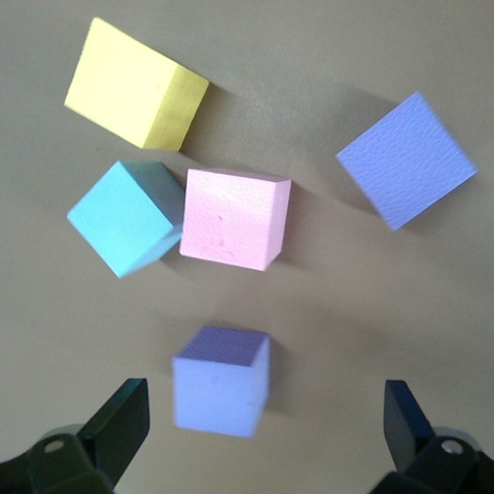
Looking through the camera, which side of the light blue foam cube near (122,218) does the pink foam cube near (236,218) not sit on, left or right?
Left.
From the camera's view, the pink foam cube near (236,218) is on which side of the yellow foam cube near (136,85): right or left?
Right.
If you numbered the purple foam cube near (220,379) and the light blue foam cube near (122,218) from right to left, which would get number 1: the light blue foam cube near (122,218) or the purple foam cube near (220,379)?
The purple foam cube.
Suppose the yellow foam cube near (136,85) is dragged straight away from the purple foam cube near (220,379). Which way does it move in the camera's view, right or left?
Left.
